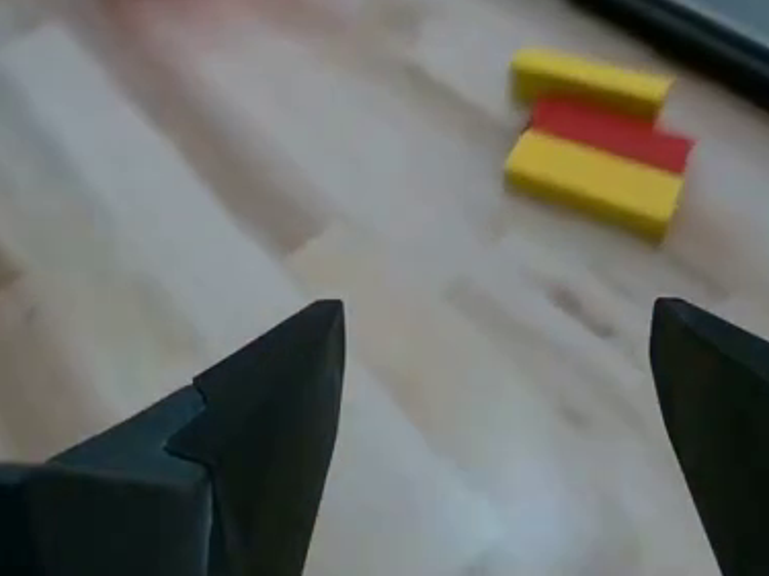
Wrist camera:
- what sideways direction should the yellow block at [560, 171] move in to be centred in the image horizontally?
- left
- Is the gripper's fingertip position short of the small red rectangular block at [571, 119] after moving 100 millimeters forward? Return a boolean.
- true
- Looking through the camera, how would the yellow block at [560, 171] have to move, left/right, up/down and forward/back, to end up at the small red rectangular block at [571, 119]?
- right: 9 millimeters, up: 26 millimeters, forward: 20 millimeters
